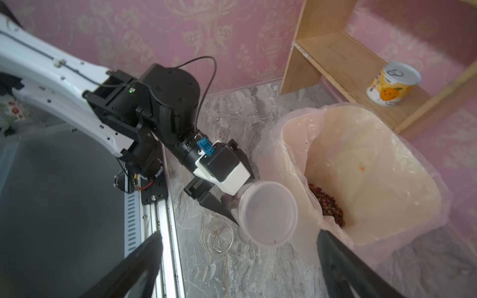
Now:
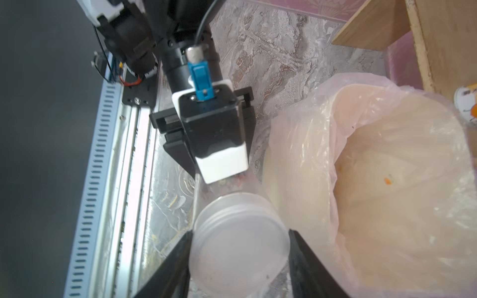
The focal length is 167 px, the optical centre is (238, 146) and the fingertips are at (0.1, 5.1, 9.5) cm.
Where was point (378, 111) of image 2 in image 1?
[316, 126]
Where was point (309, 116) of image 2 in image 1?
[273, 149]
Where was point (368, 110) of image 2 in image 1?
[310, 129]
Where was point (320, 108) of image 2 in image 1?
[276, 141]
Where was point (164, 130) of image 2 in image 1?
[195, 195]
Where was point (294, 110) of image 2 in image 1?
[264, 150]
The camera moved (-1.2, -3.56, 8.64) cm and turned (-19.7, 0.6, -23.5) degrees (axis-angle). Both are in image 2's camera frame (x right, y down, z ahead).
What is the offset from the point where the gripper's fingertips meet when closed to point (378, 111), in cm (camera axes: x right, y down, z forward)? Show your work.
Same point in image 1: (316, 126)
Lens distortion: small
Without the rotation = (316, 126) rotated by (19.7, -0.6, 23.5) degrees = (333, 101)
Disparity in x = 333 - 378 = -45 px
Pixels from centre = 333 - 238 = 95 px
Depth = (focal length * move right - pixels from centre * move ahead) / disparity = (167 * (-1.2) - 95 * 8.64) / (-45) = (-200.4 - 820.8) / (-45) = -1021.2 / (-45) = 22.7 cm
Right of the camera ~ 19.0 cm
Down from the camera ~ -4.4 cm
Offset = (right, down, depth) - fingertips = (19.0, -4.4, 22.7) - (0.1, 5.1, 9.5) = (18.9, -9.5, 13.2) cm
Between the fingers? no
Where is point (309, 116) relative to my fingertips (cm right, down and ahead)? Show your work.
Same point in image 1: (273, 149)
Lens distortion: small
Without the rotation = (273, 149) rotated by (19.7, -0.6, 23.5) degrees = (280, 106)
Disparity in x = 280 - 309 = -29 px
Pixels from centre = 280 - 238 = 42 px
Depth = (focal length * move right - pixels from centre * move ahead) / disparity = (167 * (-1.2) - 42 * 8.64) / (-29) = (-200.4 - 362.88) / (-29) = -563.28 / (-29) = 19.4 cm
Right of the camera ~ 8.2 cm
Down from the camera ~ -3.3 cm
Offset = (right, down, depth) - fingertips = (8.2, -3.3, 19.4) - (0.1, 5.1, 9.5) = (8.1, -8.4, 9.9) cm
Between the fingers? no
